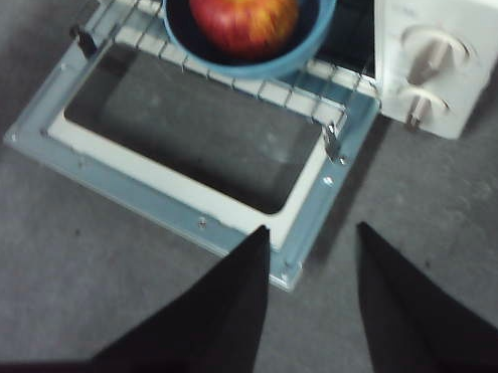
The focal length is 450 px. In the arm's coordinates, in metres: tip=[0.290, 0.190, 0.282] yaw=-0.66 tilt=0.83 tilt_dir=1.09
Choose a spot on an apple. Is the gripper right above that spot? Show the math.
Apple: pixel (242, 1)
Going straight down, the gripper lands at: (372, 308)
Error right in the image ≈ -0.064 m
Error up in the image ≈ 0.172 m
Image right, in the arm's axes = (cos(yaw), sin(yaw)) = (cos(-0.66), sin(-0.66)) = (0.790, -0.613)
Image up, in the arm's axes = (-sin(yaw), cos(yaw)) = (0.613, 0.790)
Move = error right × image right + error up × image up = -0.064 × (0.790, -0.613) + 0.172 × (0.613, 0.790) = (0.055, 0.175) m
Goal = tip + move = (0.290, 0.190) + (0.055, 0.175) = (0.345, 0.365) m
Distance to move = √(0.055² + 0.175²) = 0.183 m
Lined up (within 0.02 m)? 0.183 ≥ 0.02, so no
